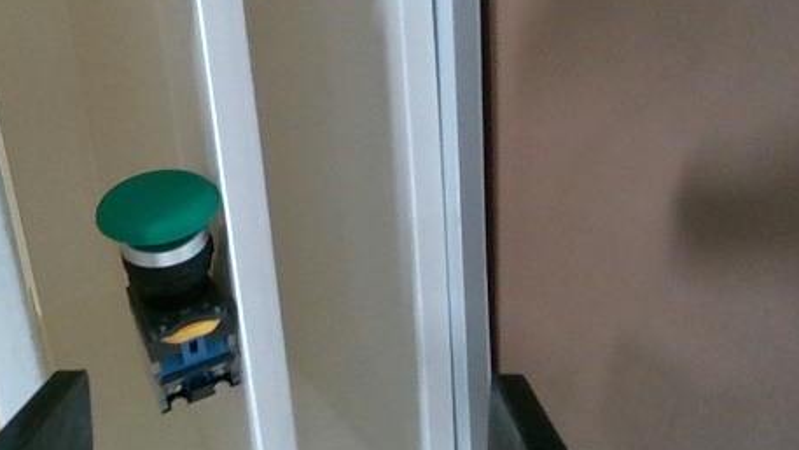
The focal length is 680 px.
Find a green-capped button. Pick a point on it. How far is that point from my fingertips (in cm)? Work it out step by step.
Where the fingertips would meet: pixel (289, 411), depth ≈ 16.4 cm
Green-capped button: pixel (159, 209), depth ≈ 21.2 cm
Forward = object depth - fingertip depth = 21.2 - 16.4 = 4.8 cm
Right of the fingertips ≈ -4.4 cm
Down from the fingertips ≈ -4.5 cm
Total distance = √(forward² + right² + down²) = √(4.8² + (-4.4)² + (-4.5)²) = 7.9 cm
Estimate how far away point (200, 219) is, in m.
0.213
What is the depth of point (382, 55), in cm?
23.2
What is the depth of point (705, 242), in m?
0.163
